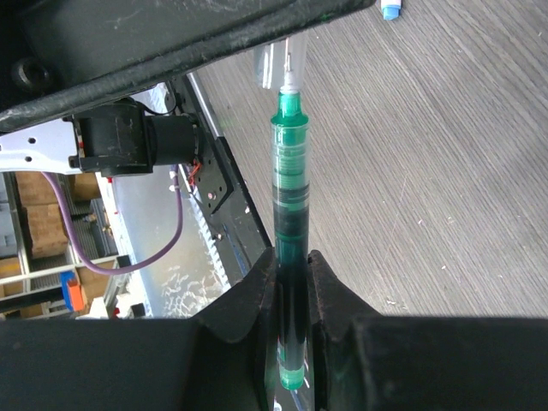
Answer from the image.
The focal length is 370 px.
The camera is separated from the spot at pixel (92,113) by 39.4 cm.
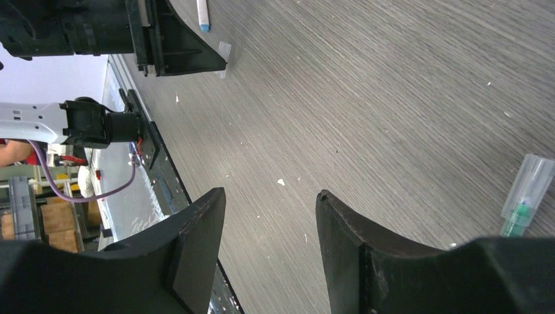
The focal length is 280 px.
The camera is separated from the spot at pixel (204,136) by 43.0 cm.
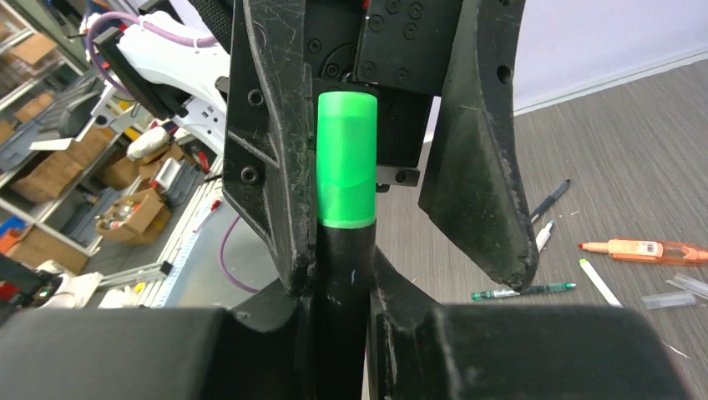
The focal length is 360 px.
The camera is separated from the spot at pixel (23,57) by 324.6 cm.
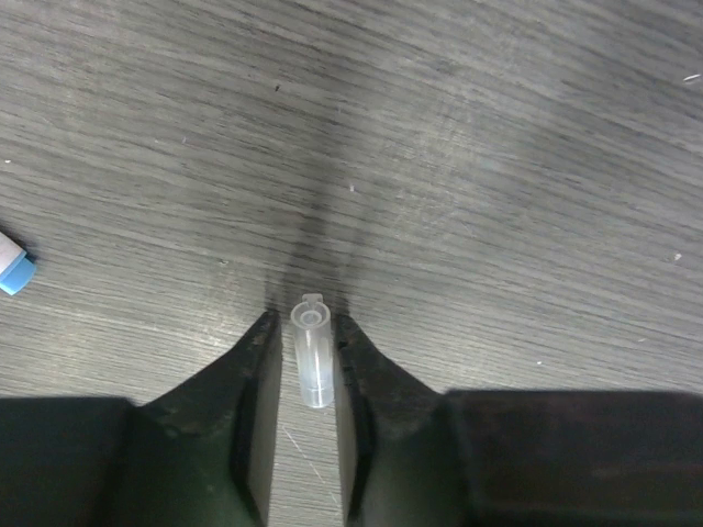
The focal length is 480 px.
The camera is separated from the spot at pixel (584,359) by 16.8 cm.
